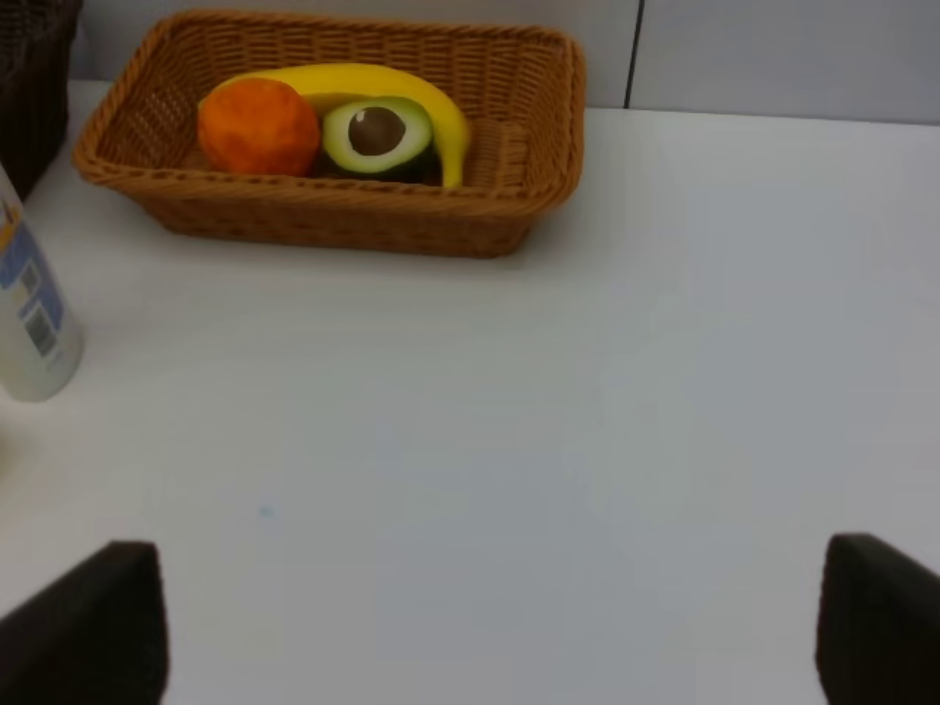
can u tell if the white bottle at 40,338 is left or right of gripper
Left.
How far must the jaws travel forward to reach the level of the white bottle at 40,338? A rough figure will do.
33cm.
